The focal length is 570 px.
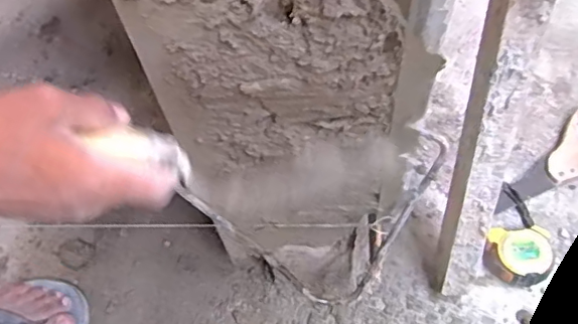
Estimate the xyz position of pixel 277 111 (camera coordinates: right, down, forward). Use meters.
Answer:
(-0.009, -0.038, 0.422)

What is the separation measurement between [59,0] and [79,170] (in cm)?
89.2

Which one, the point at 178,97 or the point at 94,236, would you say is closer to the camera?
the point at 178,97

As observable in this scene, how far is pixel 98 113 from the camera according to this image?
0.345 metres

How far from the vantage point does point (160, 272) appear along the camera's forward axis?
81.4 centimetres

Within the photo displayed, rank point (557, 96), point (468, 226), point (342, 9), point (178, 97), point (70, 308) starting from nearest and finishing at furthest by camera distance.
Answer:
1. point (342, 9)
2. point (178, 97)
3. point (468, 226)
4. point (70, 308)
5. point (557, 96)

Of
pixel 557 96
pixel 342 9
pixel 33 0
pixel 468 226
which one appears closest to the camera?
pixel 342 9

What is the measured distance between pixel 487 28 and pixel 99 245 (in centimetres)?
60.6

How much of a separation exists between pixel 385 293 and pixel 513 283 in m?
0.167

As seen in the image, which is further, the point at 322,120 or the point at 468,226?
the point at 468,226

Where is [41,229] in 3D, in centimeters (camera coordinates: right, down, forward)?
(-36.8, 10.1, 84.6)

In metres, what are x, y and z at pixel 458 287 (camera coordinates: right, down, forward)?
(0.218, 0.161, 0.729)

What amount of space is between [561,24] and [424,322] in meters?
0.588

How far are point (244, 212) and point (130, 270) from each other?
12.40 inches

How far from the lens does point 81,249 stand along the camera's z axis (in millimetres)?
805

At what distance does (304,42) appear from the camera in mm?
360

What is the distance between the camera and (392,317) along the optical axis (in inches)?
29.75

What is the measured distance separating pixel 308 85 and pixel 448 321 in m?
0.488

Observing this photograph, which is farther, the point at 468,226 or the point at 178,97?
the point at 468,226

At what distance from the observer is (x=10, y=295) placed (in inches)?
30.35

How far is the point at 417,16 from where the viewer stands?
334 millimetres

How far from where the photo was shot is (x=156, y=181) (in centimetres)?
35.7

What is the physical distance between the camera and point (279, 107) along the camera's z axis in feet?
1.364
